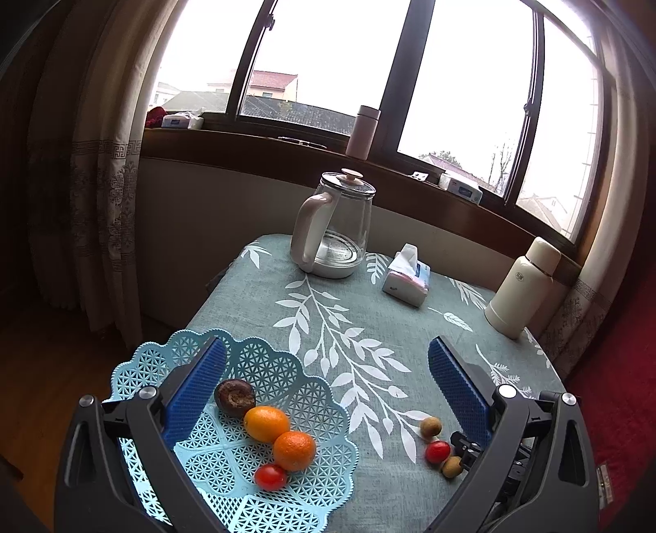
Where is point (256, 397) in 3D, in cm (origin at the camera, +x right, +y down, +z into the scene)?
(-7.3, 13.7, 23.7)

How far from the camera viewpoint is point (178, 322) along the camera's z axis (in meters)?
0.973

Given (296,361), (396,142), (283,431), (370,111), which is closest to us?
(283,431)

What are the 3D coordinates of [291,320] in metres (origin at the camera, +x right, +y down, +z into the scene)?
(-0.050, 0.076, 0.365)

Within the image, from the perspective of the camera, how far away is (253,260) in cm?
47.2

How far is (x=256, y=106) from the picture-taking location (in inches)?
28.80

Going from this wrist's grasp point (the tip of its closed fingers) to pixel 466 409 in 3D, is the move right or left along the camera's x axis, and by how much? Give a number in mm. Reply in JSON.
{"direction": "right", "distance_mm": 52}

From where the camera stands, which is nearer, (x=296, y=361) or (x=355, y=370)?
(x=296, y=361)

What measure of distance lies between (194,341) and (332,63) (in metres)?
0.896

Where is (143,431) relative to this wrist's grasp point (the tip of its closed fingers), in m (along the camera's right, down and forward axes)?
(-0.052, 0.012, -0.084)

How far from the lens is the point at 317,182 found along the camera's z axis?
2.270 feet

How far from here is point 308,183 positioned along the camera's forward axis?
0.694 m

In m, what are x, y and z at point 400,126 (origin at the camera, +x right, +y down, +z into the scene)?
(0.250, -0.478, 0.724)

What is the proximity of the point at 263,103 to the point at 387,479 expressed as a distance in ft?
3.283

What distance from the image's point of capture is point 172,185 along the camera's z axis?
709 mm

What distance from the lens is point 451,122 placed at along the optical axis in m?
0.709

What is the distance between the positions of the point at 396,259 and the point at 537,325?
0.931 meters

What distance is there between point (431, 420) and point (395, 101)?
0.871 m

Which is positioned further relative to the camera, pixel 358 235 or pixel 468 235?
pixel 468 235

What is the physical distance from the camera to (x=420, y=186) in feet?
2.215

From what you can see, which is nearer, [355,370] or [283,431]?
[283,431]

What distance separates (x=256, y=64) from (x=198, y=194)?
20.39 inches

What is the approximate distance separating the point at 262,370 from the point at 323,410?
3.05 inches

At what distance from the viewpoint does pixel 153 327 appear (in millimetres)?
962

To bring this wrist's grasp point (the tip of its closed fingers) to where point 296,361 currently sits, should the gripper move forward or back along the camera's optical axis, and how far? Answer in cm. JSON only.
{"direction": "forward", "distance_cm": 11.9}

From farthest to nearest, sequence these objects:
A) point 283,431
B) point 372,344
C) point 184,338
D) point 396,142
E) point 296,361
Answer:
point 396,142 → point 372,344 → point 296,361 → point 184,338 → point 283,431

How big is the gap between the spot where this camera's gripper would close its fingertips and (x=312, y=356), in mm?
207
